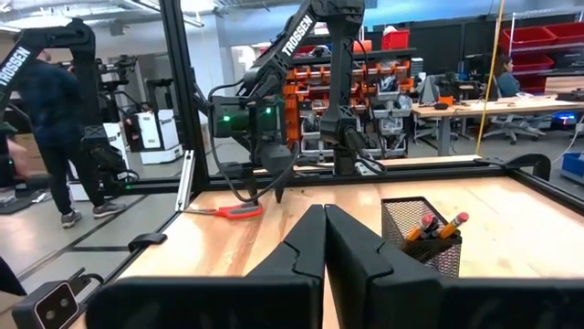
Operator: Compute the depth of the point at (220, 25) in camera coordinates.
A: 23.1 inches
B: 45.7 inches
C: 90.3 inches
D: 178.4 inches
Robot: D: 178.4 inches
Operator: which is nearer, the point at (531, 181) or the point at (78, 242)
A: the point at (531, 181)
B: the point at (78, 242)
Robot: A: the point at (531, 181)
Operator: Camera-to-point at (233, 240) range?
A: 76.3 inches
B: 150.8 inches
C: 19.5 inches
D: 38.6 inches
Robot: C: 19.5 inches
Operator: What is the depth value of the point at (213, 28)?
A: 178.4 inches
B: 88.9 inches
Robot: A: 178.4 inches
Operator: Find the distance between the point at (269, 65) and the camera.
A: 21.5 inches
B: 13.8 inches
Robot: A: 21.5 inches
